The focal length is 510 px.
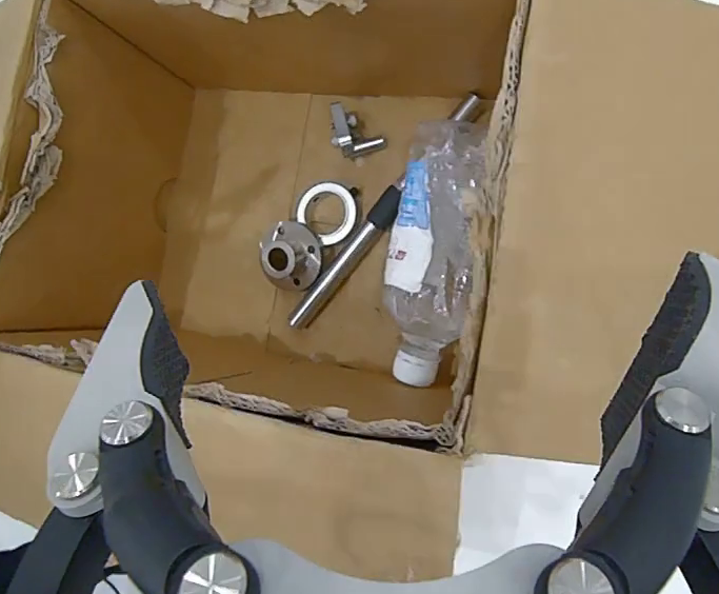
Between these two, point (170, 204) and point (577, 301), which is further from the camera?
point (170, 204)

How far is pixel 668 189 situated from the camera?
216 mm

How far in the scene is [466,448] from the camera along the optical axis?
233 mm

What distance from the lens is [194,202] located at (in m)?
0.449

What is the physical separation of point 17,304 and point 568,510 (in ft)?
1.296

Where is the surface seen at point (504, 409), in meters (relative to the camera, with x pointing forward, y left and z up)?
(0.230, -0.063, -0.052)

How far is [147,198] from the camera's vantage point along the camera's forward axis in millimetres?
429

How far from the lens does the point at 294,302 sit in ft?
1.380

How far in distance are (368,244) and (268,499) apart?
191 millimetres

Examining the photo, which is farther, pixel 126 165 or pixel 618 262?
pixel 126 165

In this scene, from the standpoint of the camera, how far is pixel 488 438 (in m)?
0.232

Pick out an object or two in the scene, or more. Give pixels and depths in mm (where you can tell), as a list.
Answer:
- box (111, 126): 380 mm
- small bracket (350, 126): 387 mm
- crushed plastic bottle (433, 232)
- flange (288, 255): 399 mm
- metal rod (338, 271): 396 mm
- ring (327, 204)

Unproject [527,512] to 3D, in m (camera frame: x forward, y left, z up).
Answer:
(0.362, -0.116, -0.155)

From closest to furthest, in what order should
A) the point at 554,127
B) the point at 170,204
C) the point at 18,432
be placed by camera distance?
the point at 554,127 → the point at 18,432 → the point at 170,204

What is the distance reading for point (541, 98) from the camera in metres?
0.214

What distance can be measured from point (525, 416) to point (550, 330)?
41mm

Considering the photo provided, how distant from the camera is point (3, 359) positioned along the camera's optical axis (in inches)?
12.41

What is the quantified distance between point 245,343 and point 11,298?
6.21 inches
